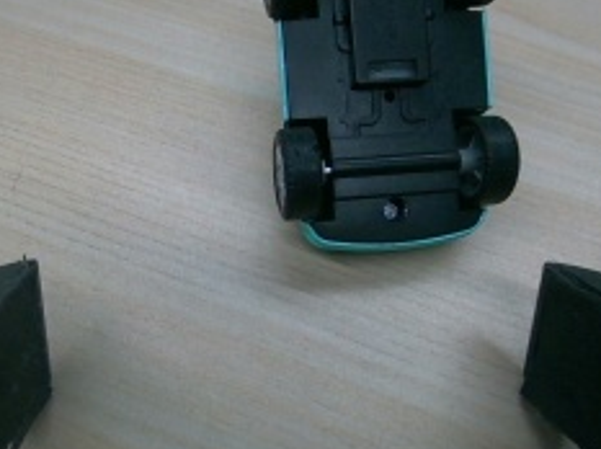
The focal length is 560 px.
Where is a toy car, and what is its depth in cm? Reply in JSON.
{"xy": [395, 156], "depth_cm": 10.0}
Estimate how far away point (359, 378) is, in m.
0.100
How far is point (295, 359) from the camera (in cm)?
10.2
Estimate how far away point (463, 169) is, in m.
0.101
